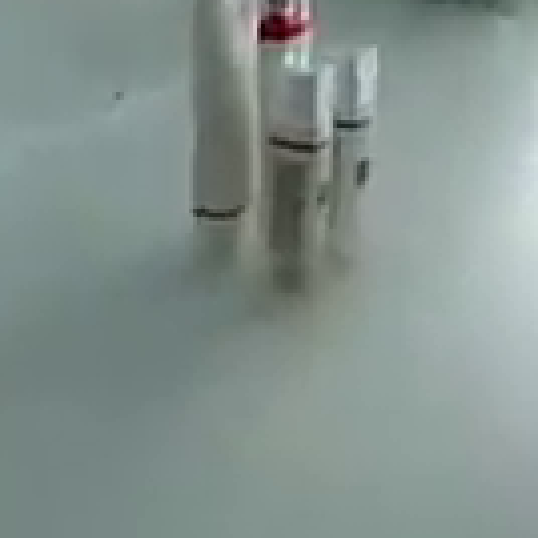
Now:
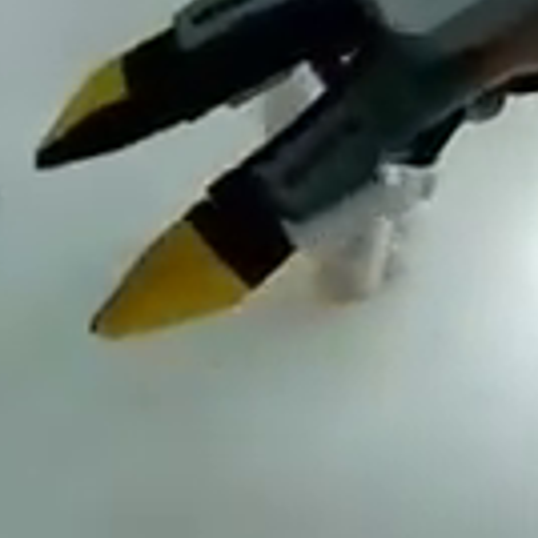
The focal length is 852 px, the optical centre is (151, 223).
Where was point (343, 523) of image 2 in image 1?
[304, 499]
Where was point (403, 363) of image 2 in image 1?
[357, 344]
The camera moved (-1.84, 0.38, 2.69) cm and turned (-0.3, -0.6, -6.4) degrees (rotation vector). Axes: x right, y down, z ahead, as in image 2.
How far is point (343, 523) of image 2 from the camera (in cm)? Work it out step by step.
In image 1: (304, 499)
Lens distortion: too large to triangulate
Depth by eye ≈ 28.1 cm
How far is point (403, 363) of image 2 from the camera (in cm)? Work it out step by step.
In image 1: (357, 344)
Lens distortion: too large to triangulate
Depth by eye ≈ 37.0 cm
